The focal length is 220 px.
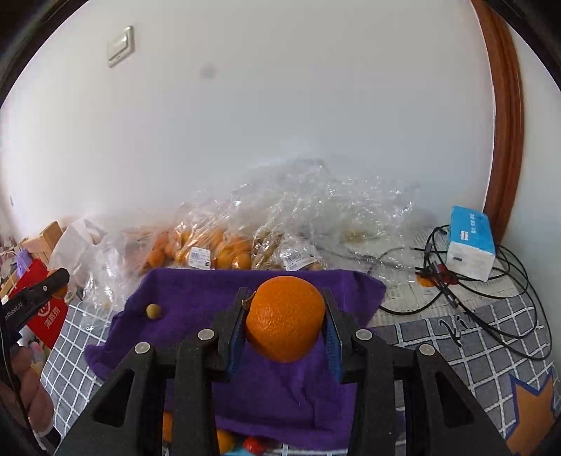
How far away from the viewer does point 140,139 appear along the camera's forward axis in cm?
36.7

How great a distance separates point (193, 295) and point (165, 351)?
0.892 feet

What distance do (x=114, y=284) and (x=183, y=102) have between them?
37.9 centimetres

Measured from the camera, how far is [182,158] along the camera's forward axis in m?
0.385

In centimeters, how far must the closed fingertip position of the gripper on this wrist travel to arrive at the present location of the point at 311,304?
3.7

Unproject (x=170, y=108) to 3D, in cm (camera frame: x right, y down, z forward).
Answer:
(-22.7, -25.9, 32.9)

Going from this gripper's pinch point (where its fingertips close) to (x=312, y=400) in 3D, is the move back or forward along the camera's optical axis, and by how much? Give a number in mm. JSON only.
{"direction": "forward", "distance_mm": 42}

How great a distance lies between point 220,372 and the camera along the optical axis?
0.062 meters

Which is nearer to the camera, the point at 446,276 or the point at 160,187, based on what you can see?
the point at 446,276

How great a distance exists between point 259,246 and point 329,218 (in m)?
0.124

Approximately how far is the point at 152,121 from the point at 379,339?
19.94 inches

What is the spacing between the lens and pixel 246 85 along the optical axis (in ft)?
0.994

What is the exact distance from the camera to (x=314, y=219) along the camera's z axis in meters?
0.340

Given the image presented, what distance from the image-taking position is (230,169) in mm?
390

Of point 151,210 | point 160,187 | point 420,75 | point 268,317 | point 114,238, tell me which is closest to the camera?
point 268,317

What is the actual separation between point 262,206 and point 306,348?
307mm

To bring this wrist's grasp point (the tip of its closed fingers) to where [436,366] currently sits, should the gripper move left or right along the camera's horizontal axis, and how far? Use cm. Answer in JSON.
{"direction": "right", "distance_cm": 5.2}

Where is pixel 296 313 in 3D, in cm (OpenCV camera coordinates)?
(0.5, 3.3, 9.0)

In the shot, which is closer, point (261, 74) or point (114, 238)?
point (261, 74)

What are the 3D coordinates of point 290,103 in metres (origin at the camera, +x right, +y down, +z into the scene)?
(0.010, -0.228, 0.315)

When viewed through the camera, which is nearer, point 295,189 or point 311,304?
point 311,304

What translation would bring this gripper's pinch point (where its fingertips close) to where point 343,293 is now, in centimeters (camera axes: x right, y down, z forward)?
(7.2, 3.2, 12.6)

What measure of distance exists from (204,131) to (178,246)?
229 millimetres

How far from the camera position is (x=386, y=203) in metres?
0.287

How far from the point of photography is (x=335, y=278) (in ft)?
0.904

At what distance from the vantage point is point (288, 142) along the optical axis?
353 millimetres

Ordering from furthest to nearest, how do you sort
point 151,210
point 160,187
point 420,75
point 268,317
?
1. point 151,210
2. point 160,187
3. point 420,75
4. point 268,317
